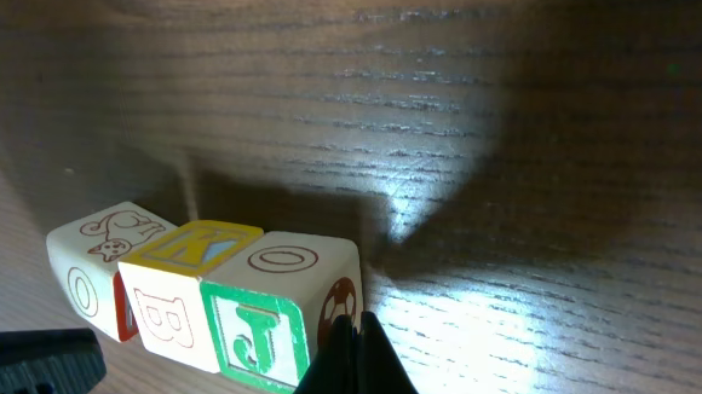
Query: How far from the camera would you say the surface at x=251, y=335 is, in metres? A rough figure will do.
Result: 0.09 metres
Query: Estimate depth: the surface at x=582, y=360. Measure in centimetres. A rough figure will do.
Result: 9 centimetres
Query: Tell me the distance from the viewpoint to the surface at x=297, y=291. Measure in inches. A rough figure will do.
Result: 3 inches
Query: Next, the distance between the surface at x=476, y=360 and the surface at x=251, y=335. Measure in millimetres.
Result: 59 millimetres
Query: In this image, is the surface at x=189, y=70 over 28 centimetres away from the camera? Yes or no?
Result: no
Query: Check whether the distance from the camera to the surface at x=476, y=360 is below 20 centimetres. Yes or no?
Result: yes
